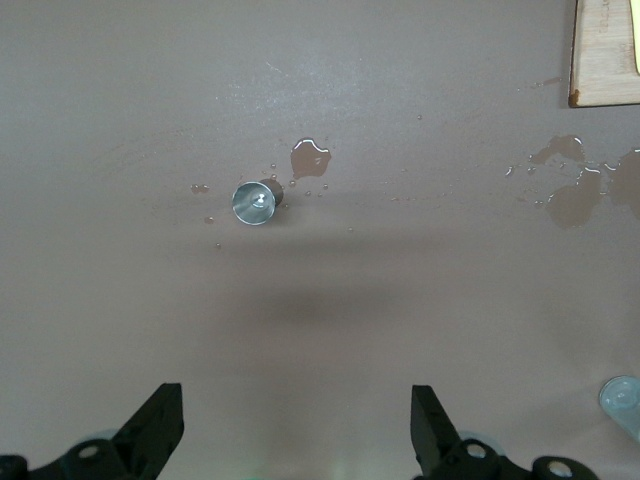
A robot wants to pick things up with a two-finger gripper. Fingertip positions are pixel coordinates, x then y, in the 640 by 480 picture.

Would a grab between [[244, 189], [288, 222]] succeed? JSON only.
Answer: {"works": false, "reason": "slips"}

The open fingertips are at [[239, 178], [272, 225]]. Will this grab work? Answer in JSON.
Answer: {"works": true}

